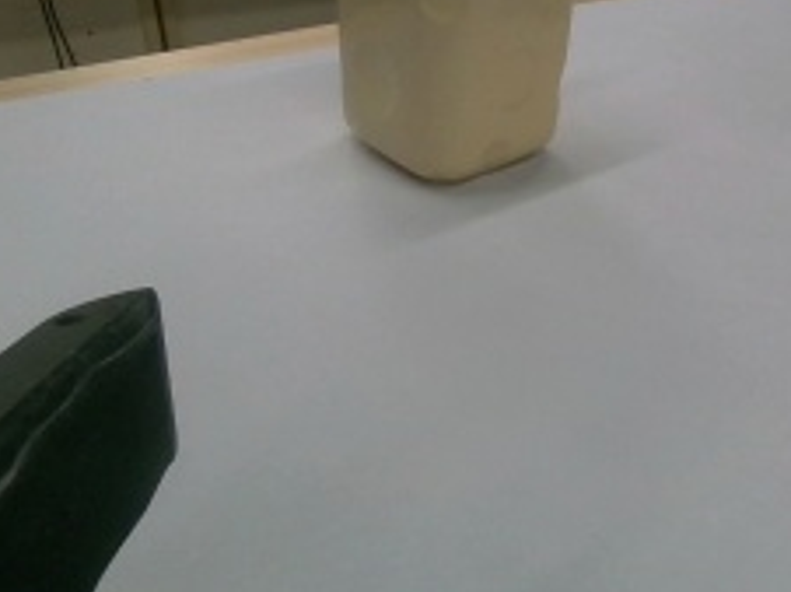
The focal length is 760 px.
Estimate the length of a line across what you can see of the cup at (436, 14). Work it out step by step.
Actual span ≈ 9.7 cm
Opposite edges: (341, 17), (572, 10)
Span in the image = √((572 − 341)² + (17 − 10)²) = 231 px
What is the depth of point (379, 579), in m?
0.179
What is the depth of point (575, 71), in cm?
45.2
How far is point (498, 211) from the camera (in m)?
0.317
